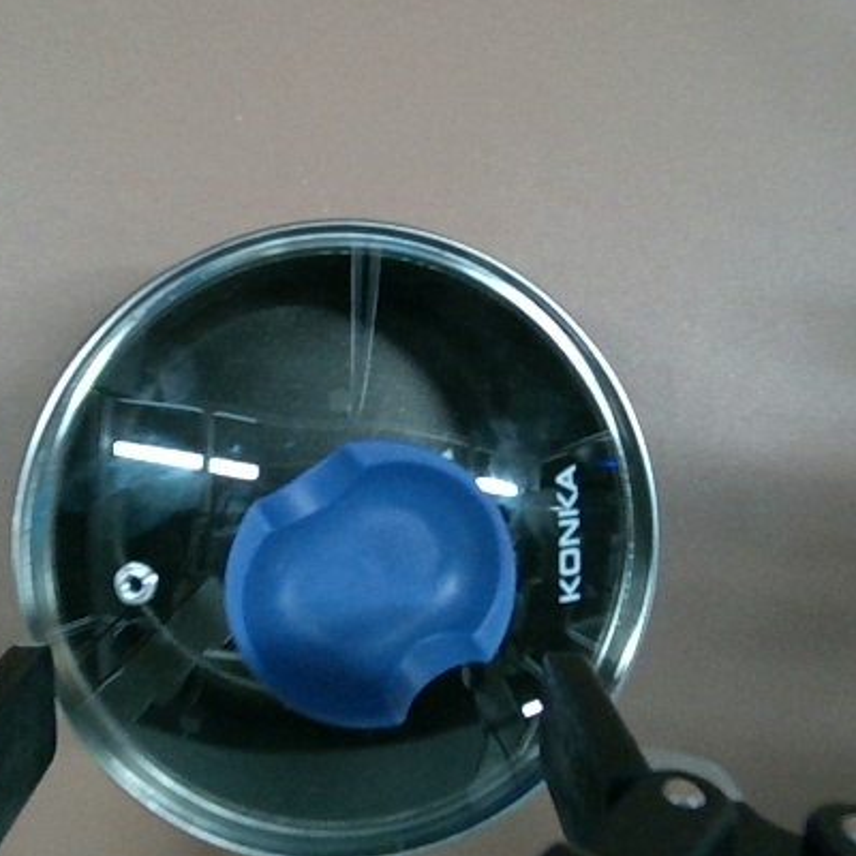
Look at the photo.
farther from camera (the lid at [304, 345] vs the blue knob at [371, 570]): lid
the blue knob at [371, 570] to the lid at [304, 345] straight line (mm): 115
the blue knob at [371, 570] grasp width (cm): 6
